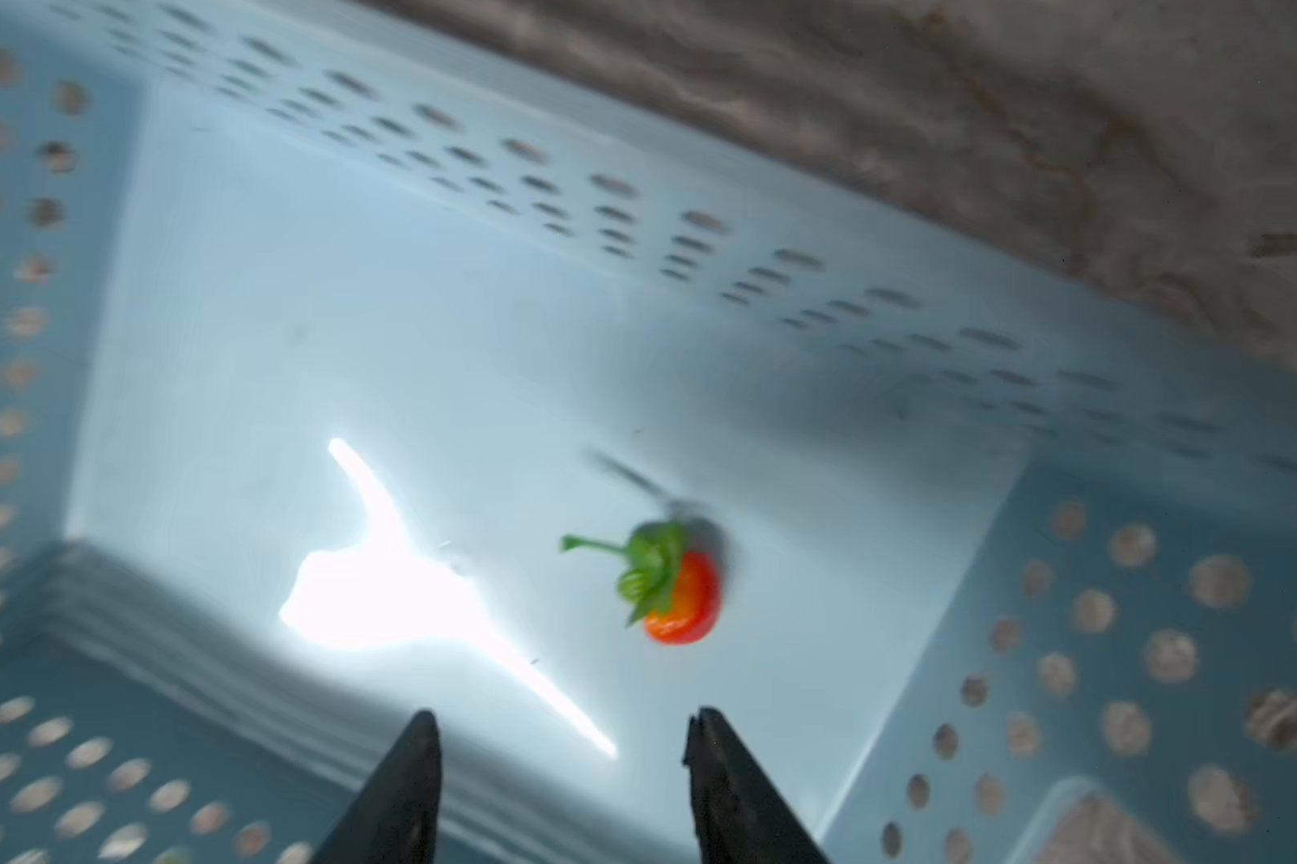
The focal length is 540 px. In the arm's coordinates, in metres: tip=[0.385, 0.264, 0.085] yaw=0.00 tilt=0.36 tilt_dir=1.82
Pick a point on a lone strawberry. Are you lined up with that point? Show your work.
Lone strawberry: pixel (676, 599)
Going straight down, the gripper lands at: (598, 587)
Offset right in the picture ≈ 0.022 m
Offset up in the picture ≈ 0.004 m
Picture right, in the arm's axes = (cos(yaw), sin(yaw)) = (cos(0.00), sin(0.00)) = (1.000, 0.000)
Picture up, in the arm's axes = (-sin(yaw), cos(yaw)) = (0.000, 1.000)
Move = offset right · picture right + offset up · picture up = 0.022 · (1.000, 0.000) + 0.004 · (0.000, 1.000) = (0.022, 0.004) m
Goal = tip + move = (0.385, 0.264) + (0.022, 0.004) = (0.407, 0.268) m
Distance to move = √(0.022² + 0.004²) = 0.022 m
Lined up (within 0.02 m)? 0.022 ≥ 0.02, so no
